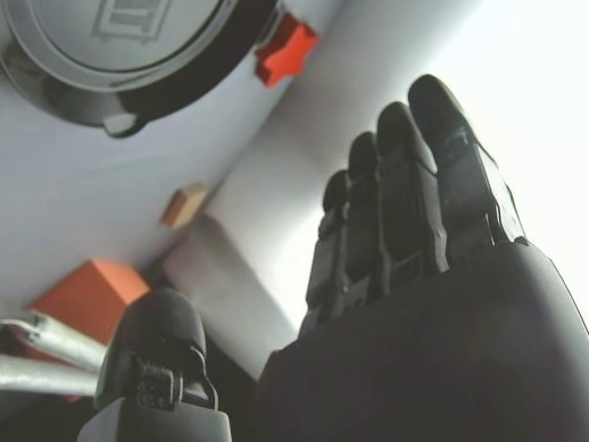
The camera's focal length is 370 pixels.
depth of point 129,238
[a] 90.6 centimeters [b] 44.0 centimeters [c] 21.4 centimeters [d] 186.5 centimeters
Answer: [b] 44.0 centimeters
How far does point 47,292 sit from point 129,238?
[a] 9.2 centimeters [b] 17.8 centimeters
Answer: [a] 9.2 centimeters
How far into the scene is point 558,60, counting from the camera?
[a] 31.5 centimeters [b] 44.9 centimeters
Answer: [a] 31.5 centimeters
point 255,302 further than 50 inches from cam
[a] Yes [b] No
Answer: [b] No
